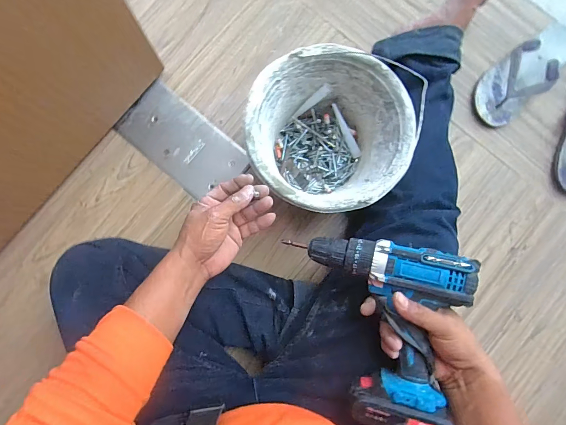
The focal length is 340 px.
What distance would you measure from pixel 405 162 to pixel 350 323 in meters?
0.24

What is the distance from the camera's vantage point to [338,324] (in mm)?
459

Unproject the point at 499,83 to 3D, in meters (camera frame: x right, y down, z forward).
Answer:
(0.410, -0.244, 0.650)

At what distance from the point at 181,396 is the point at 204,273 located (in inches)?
6.22

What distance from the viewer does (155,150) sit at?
24.81 inches

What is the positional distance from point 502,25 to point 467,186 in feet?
1.06

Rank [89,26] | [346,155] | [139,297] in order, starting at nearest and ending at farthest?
[139,297] < [89,26] < [346,155]

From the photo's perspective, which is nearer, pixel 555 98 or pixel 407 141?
pixel 407 141

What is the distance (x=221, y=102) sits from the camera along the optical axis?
65.1 cm

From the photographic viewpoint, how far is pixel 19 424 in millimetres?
283

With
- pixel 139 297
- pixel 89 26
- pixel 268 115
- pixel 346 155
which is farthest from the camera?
pixel 346 155

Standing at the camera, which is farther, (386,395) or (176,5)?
(176,5)

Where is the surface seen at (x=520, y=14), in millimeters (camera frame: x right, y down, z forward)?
(456, -379, 664)

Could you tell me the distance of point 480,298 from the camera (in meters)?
0.63

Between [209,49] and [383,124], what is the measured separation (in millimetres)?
370

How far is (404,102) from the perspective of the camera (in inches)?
20.03

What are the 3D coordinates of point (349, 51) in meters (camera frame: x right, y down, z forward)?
(0.099, -0.239, 0.508)

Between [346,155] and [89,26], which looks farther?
[346,155]

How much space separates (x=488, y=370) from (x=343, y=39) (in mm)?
598

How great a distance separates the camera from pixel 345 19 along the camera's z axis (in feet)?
2.19

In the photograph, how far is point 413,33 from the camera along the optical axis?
599 mm

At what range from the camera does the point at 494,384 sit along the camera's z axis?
37.0 cm

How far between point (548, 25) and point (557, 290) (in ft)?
1.62
